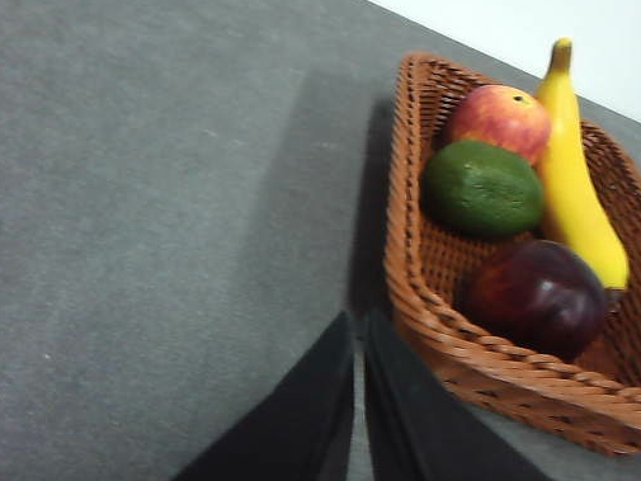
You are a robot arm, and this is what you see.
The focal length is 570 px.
is the gripper right of the dark purple plum at (537, 296)
True or false?
false

From fingertips to the green fruit at (484, 188), what's the distance? In inches, please.
8.9 in

how much to move the arm left or right and up or down so it lines up with the brown wicker basket at (515, 372)
In inches, please.
2.3 in to the right, 2.8 in down

Before grasping the banana at (575, 191), should you move the gripper right? True or false?
true

What's the fingertip-to-target distance if the target is the red-yellow apple at (499, 118)? In inches, please.
11.3 in

What's the remaining forward stroke to the dark purple plum at (537, 296)? In inches, please.
4.9 in

